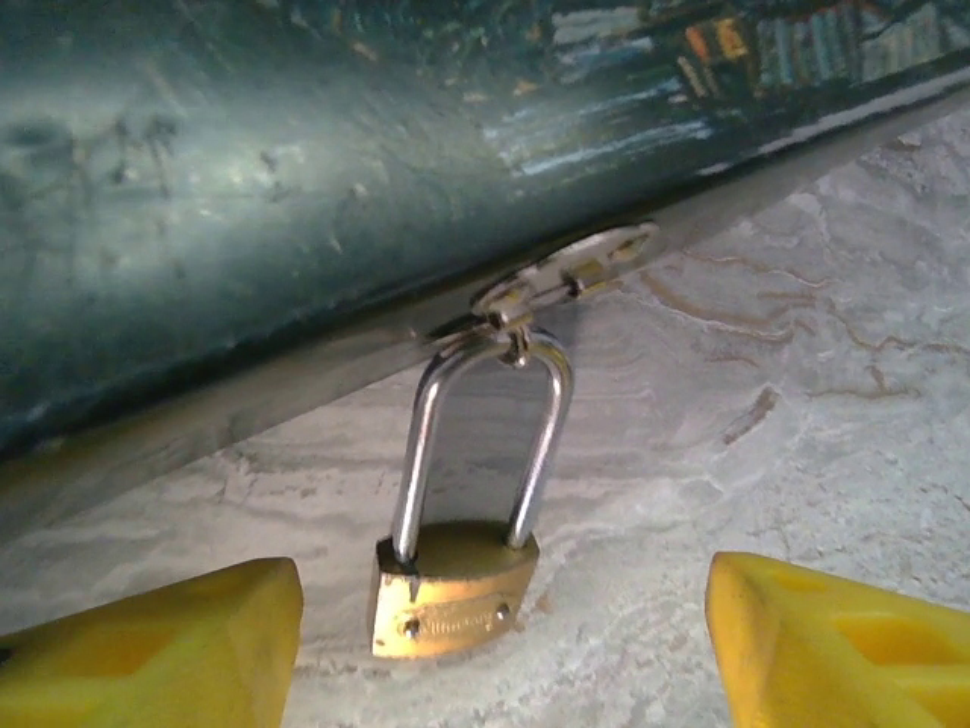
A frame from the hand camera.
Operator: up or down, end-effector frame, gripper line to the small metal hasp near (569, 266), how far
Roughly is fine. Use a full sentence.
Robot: Viewed through the wrist-mounted camera, the small metal hasp near (569, 266) is displaced vertically from the gripper's boresight by 0.05 meters up.
